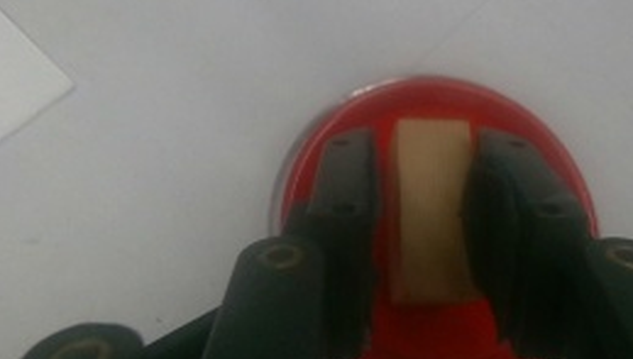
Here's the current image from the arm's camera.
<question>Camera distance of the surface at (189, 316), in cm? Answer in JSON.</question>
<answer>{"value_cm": 13.0}</answer>
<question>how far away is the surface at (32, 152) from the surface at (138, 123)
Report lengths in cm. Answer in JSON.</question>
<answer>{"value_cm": 2.6}</answer>
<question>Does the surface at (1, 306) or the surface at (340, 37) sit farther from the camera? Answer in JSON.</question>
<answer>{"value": "surface at (340, 37)"}</answer>
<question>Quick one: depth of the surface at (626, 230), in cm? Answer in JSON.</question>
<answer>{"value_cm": 13.8}</answer>
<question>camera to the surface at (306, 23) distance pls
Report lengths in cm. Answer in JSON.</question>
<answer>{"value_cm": 15.5}</answer>
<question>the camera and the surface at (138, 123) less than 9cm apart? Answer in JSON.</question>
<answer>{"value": false}</answer>
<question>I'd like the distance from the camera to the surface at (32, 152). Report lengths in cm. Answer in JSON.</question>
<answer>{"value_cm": 14.1}</answer>
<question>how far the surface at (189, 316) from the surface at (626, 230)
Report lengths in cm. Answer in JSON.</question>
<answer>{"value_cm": 11.7}</answer>
